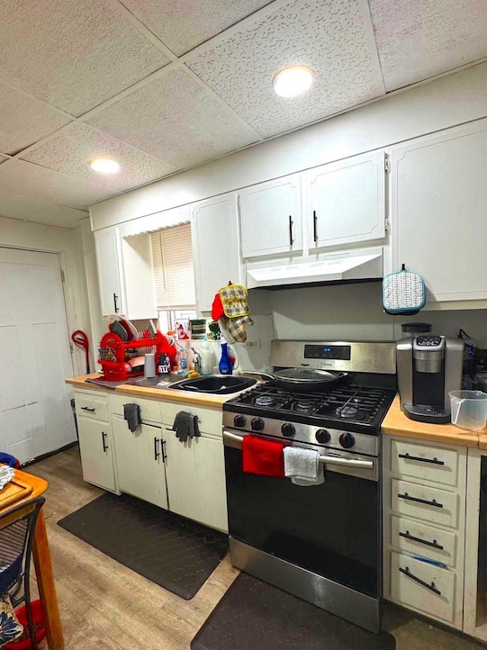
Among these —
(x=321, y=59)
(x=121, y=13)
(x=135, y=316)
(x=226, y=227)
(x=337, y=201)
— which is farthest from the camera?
(x=135, y=316)

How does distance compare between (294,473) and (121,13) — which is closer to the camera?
(121,13)

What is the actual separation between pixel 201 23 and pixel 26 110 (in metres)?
0.97

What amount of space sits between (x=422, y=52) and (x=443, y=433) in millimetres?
1501

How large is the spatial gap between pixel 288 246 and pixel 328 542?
154cm

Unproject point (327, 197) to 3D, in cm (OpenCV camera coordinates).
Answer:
(46, -68, 172)

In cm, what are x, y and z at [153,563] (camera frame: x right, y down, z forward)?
(-51, 137, 175)

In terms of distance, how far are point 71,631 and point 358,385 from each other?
1.86 meters

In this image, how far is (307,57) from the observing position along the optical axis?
1292 mm

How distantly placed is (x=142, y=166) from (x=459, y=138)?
1.81 metres

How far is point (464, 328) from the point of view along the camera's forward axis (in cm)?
166

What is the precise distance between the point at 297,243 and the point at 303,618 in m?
1.88

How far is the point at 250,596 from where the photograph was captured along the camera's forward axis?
59.3 inches

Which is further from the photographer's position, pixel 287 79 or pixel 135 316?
pixel 135 316

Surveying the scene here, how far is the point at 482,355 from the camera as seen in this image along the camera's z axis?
1.54 m

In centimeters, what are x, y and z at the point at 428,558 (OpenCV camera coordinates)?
(78, 99, 124)

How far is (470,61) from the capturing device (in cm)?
134

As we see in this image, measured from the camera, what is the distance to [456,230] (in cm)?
143

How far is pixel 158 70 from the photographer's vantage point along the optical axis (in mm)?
1353

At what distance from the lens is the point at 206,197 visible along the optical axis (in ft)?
7.17

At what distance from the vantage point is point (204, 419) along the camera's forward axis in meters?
1.83

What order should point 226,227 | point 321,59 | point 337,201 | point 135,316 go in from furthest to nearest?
point 135,316 > point 226,227 > point 337,201 > point 321,59

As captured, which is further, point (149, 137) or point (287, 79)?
point (149, 137)
